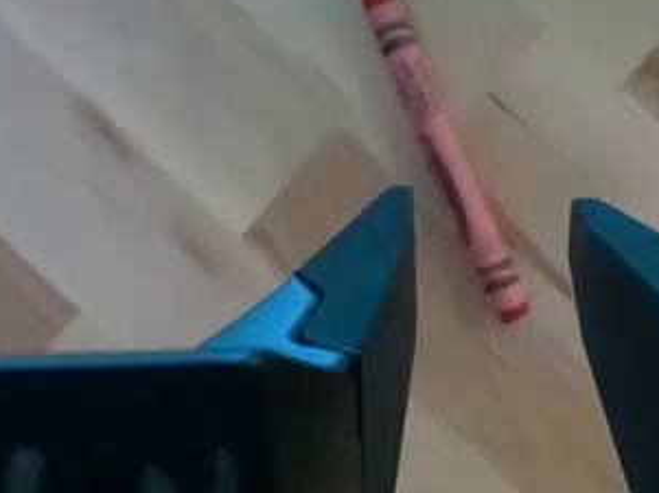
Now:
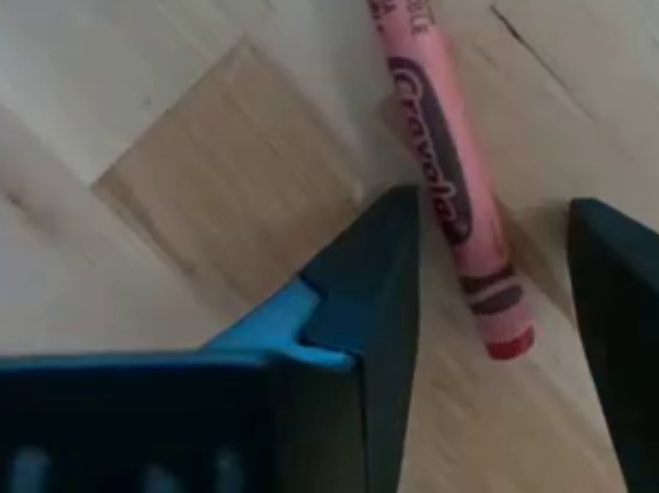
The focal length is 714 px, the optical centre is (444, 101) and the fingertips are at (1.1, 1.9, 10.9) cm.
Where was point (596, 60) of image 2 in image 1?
[553, 119]
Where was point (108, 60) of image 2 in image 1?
[252, 151]
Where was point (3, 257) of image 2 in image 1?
[182, 291]
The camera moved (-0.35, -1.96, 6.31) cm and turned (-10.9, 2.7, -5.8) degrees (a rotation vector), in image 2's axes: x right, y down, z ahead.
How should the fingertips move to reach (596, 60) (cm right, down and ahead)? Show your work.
Match in image 1: (553, 119)
Lens distortion: small
Corrected for the turn = (553, 119) rotated by (10.9, -2.7, 5.8) degrees = (524, -8)
Disparity in x = 524 − 596 = -72 px
Pixels from centre = 524 − 444 = 80 px
Depth = (focal length × move right − pixels from centre × move ahead) / disparity = (714 × (-0.35) − 80 × 6.31) / (-72) = (-249.9 − 504.8) / (-72) = -754.7 / (-72) = 10.5 cm
Right of the camera = (x − centre x) × depth / focal length = (596 − 444) × 10.5 / 714 = 2.2 cm
Down from the camera = (y − centre y) × depth / focal length = (60 − 101) × 10.5 / 714 = -0.6 cm
From the fingertips = (right, down, depth) − fingertips = (2.2, -0.6, 10.5) − (1.1, 1.9, 10.9) = (1.1, -2.5, -0.4) cm
Between the fingers? no
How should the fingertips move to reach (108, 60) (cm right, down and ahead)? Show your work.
Match in image 1: (252, 151)
Lens distortion: small
Corrected for the turn = (252, 151) rotated by (10.9, -2.7, 5.8) degrees = (217, -7)
Disparity in x = 217 − 108 = 109 px
Pixels from centre = 217 − 444 = -227 px
Depth = (focal length × move right − pixels from centre × move ahead) / disparity = (714 × (-0.35) − (-227) × 6.31) / 109 = (-249.9 − (-1432.37)) / 109 = 1182.47 / 109 = 10.8 cm
Right of the camera = (x − centre x) × depth / focal length = (108 − 444) × 10.8 / 714 = -5.1 cm
Down from the camera = (y − centre y) × depth / focal length = (60 − 101) × 10.8 / 714 = -0.6 cm
From the fingertips = (right, down, depth) − fingertips = (-5.1, -0.6, 10.8) − (1.1, 1.9, 10.9) = (-6.2, -2.5, -0.1) cm
Between the fingers? no
